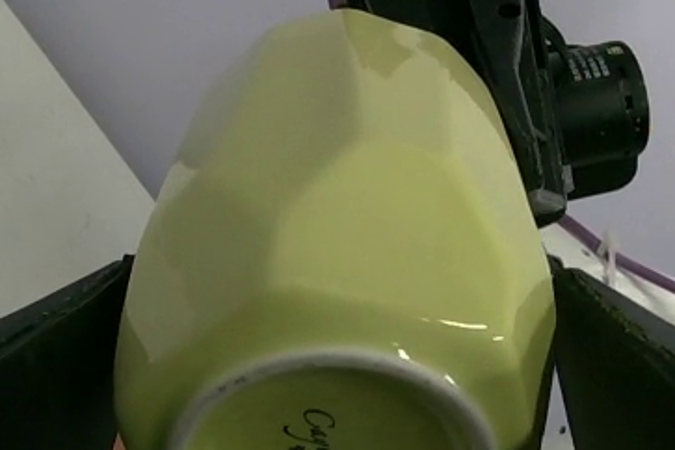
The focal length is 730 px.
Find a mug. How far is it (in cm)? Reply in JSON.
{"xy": [333, 346], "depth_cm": 9.3}
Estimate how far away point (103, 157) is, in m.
0.748
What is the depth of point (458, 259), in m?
0.105
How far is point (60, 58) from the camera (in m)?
0.807
